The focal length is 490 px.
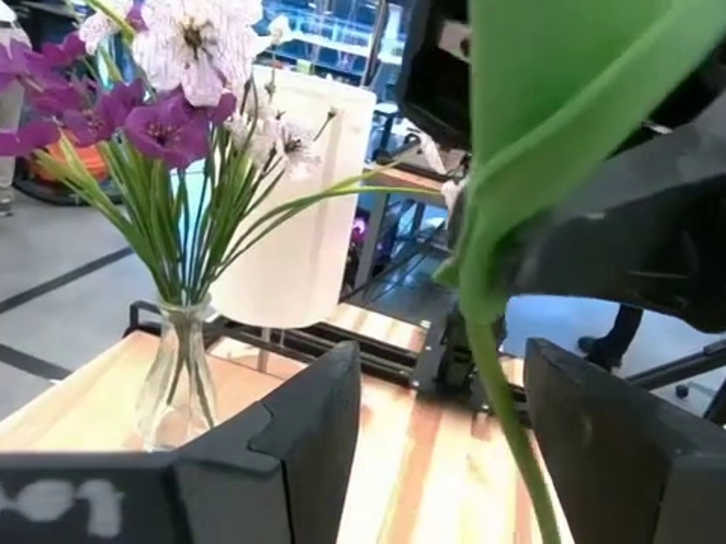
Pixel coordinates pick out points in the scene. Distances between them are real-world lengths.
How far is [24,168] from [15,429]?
340.3cm

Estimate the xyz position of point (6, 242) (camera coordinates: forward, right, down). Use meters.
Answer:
(2.605, -1.789, -0.148)

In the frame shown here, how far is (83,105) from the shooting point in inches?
10.46

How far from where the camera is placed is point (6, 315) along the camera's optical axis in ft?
6.894

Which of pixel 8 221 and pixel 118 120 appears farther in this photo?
pixel 8 221

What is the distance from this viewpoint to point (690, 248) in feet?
0.355

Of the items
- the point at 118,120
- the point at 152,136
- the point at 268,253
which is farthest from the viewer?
the point at 268,253

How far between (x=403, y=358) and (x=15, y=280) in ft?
7.352

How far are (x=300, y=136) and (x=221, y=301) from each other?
290 mm

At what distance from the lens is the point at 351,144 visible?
488 mm

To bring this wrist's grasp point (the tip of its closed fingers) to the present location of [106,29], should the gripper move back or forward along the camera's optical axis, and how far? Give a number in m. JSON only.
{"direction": "forward", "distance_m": 0.145}

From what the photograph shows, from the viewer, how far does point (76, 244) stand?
2746 millimetres

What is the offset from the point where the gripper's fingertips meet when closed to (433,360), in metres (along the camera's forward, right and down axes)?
(0.678, 0.096, 0.123)

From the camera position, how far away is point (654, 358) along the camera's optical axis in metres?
2.786

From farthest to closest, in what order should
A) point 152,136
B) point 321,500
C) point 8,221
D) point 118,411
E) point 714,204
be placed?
point 8,221 > point 118,411 > point 152,136 > point 714,204 > point 321,500

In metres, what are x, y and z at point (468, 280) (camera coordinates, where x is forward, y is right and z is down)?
(0.077, 0.017, 0.001)

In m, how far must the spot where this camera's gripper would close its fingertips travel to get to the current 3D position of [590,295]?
0.034

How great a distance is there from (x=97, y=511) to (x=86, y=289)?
2660 millimetres

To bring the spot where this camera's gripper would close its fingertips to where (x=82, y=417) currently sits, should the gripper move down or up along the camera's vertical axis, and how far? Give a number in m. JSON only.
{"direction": "down", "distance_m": 0.096}

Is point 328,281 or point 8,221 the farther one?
point 8,221

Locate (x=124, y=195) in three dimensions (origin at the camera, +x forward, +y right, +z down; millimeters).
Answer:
(310, -144, -46)

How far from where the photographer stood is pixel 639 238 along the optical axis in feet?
0.299

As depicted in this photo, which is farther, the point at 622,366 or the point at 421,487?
the point at 622,366

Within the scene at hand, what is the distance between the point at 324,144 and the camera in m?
0.472

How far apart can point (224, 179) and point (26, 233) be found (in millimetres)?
2985

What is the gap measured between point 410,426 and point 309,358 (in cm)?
18.0

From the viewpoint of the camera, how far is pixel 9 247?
8.469ft
